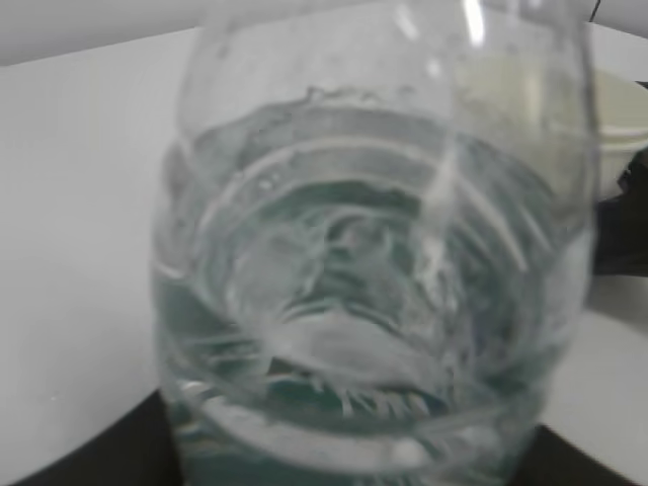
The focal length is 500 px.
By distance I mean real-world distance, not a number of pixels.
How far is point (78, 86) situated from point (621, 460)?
355 millimetres

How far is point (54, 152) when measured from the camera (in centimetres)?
26.6

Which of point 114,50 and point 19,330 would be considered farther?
point 114,50

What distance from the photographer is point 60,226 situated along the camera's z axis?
0.737 feet

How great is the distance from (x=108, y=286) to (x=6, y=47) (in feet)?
0.853

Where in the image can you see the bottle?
(375, 253)

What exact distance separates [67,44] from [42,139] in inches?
6.12

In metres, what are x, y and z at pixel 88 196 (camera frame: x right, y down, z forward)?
(-0.116, -0.016, 0.244)

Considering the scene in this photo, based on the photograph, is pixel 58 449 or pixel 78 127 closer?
pixel 58 449

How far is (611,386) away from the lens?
8.20 inches

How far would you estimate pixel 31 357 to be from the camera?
6.74 inches

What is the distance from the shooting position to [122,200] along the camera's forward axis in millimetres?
247

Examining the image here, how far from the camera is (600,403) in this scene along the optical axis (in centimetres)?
20.1

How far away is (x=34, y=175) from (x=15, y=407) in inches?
5.20

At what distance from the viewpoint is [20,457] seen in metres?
0.144

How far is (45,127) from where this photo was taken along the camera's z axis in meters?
0.284

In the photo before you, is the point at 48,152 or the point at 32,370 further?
the point at 48,152

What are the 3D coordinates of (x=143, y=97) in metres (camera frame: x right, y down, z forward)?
(-0.123, -0.088, 0.335)
